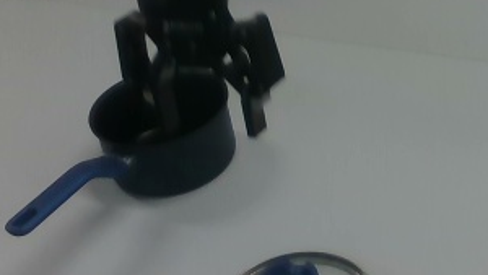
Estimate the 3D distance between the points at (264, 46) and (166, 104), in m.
0.128
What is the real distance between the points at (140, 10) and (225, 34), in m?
0.071
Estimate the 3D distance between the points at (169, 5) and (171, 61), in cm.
7.1
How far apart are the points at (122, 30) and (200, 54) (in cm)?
8.1
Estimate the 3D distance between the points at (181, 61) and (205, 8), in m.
0.064
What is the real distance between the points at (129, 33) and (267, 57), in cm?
12.6
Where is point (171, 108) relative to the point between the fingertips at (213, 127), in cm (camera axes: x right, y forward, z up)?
-4.0, 1.7, 1.7
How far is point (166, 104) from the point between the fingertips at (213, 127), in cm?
4.8
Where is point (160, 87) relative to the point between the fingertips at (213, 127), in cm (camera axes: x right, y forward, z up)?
-4.7, 0.3, 3.5
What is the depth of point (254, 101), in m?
0.817
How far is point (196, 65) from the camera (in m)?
0.823
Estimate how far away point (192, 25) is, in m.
0.806
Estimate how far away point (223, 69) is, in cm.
80.3
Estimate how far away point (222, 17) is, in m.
0.798
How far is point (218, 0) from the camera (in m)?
0.794
